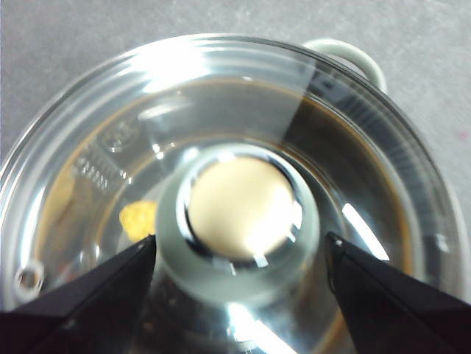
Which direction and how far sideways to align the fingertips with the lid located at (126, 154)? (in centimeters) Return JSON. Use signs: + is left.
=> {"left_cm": 7.4}
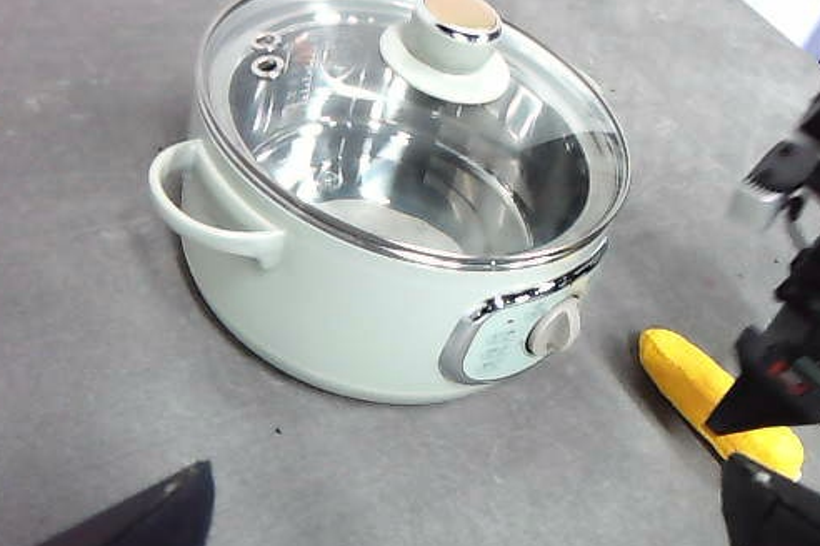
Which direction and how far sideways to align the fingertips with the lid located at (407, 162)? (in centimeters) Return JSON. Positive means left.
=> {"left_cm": 4.1}
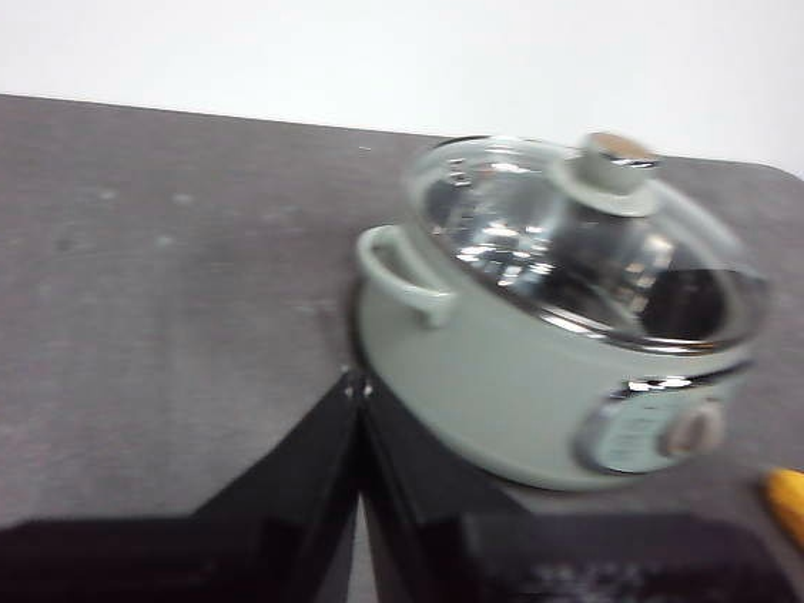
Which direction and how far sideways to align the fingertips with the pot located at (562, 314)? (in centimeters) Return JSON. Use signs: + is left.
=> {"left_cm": -10.5}
